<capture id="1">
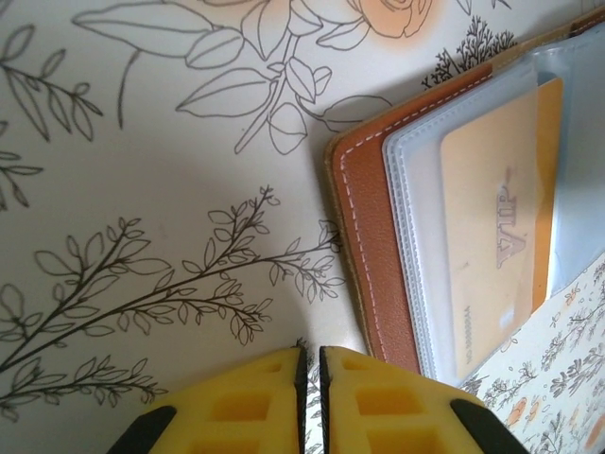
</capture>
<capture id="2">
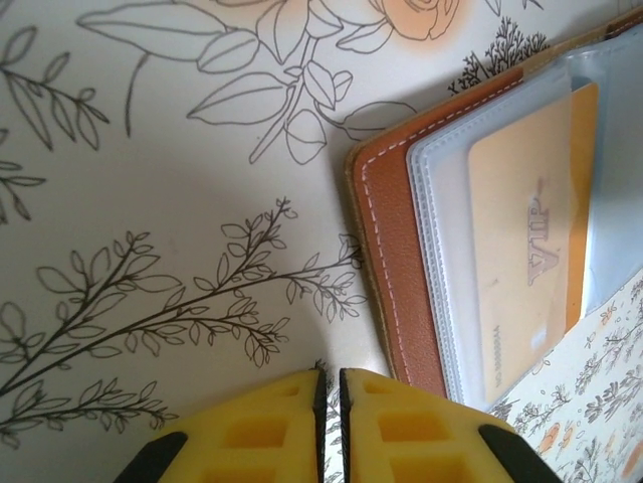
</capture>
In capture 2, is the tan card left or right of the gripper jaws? right
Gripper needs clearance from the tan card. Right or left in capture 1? left
